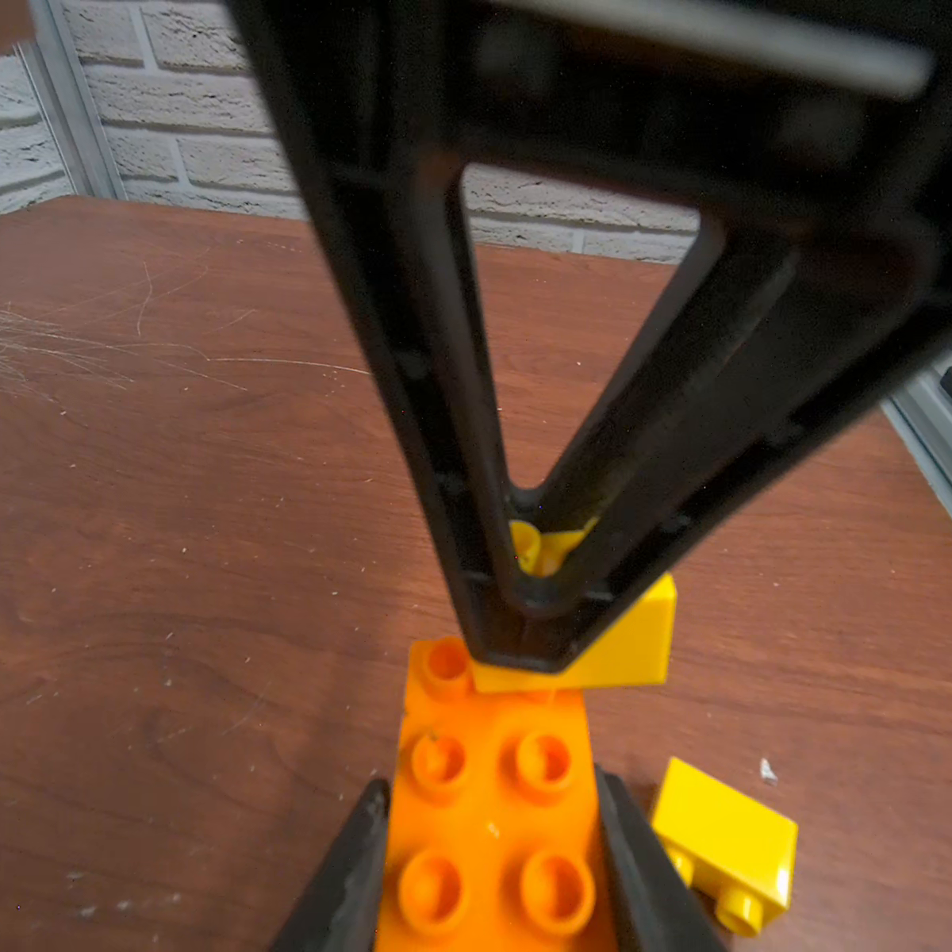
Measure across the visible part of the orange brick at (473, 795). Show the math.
True size ≈ 3.3 cm
Opposite edges: (393, 795), (596, 795)
Apparent size = 596 - 393 = 203 px
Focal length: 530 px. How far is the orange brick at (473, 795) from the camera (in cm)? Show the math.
Distance from the camera = focal length × true size / apparent size = 530 × 3.3 / 203 = 8.6 cm
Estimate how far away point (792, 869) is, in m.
0.133
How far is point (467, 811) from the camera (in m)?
0.086
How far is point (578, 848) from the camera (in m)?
0.081
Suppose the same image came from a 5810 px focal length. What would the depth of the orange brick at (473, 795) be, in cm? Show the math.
Distance from the camera = focal length × true size / apparent size = 5810 × 3.3 / 203 = 94.4 cm
